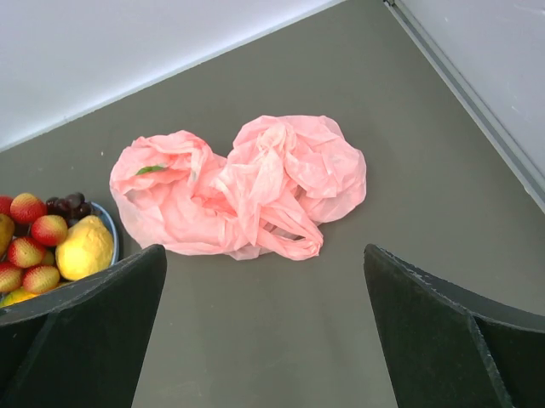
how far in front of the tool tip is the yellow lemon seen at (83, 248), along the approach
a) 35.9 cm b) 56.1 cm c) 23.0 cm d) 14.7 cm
d) 14.7 cm
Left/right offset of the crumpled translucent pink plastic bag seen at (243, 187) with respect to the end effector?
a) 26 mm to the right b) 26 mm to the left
b) 26 mm to the left
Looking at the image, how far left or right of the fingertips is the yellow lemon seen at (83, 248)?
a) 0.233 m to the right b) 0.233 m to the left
b) 0.233 m to the left
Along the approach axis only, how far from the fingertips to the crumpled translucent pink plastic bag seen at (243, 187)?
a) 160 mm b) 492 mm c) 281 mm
a) 160 mm
